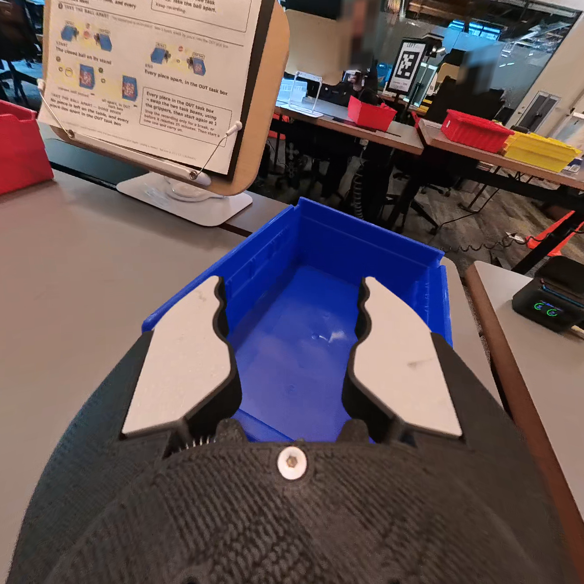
**What is the distance between the camera and pixel (129, 234), in centimetres? Digits only.**
38.4

**What's the length of the vector from pixel (53, 190) to pixel (48, 26), in centimetres? Digits only.**
22.1

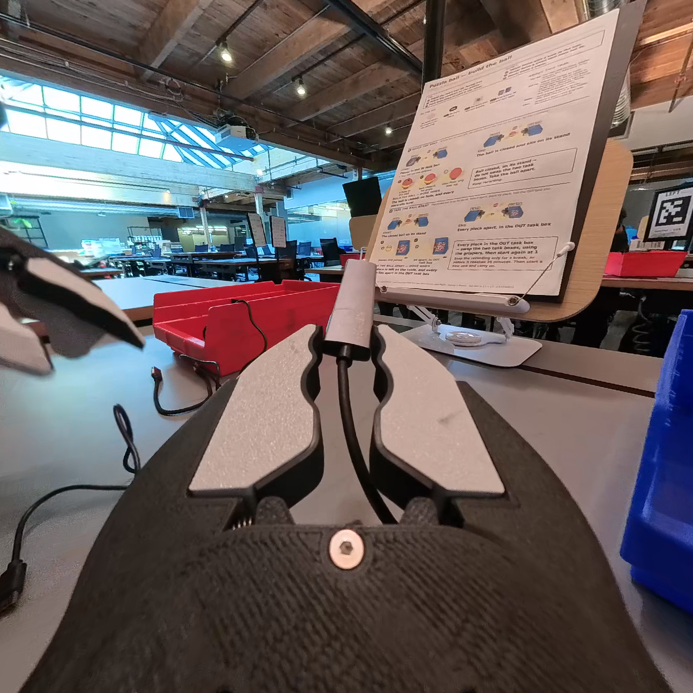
**What is the distance between the camera and pixel (590, 269), in centimetres? Digits only.**
33.3

**What's the length of the vector from pixel (286, 354) to pixel (683, 650), in centimetres? Digits only.**
21.3

